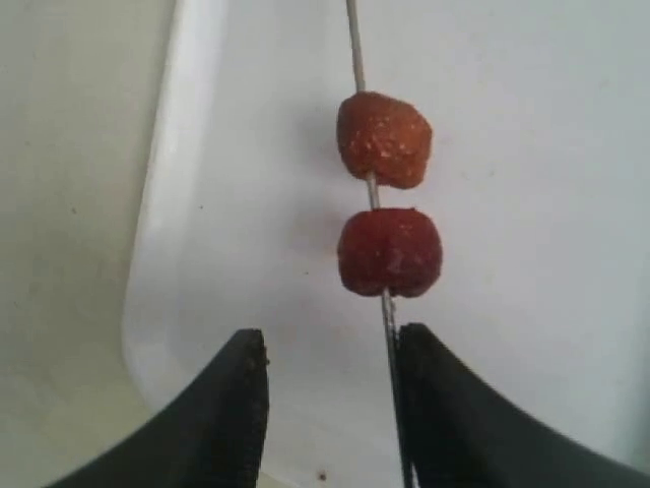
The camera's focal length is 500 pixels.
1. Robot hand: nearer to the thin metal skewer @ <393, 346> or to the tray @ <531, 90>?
thin metal skewer
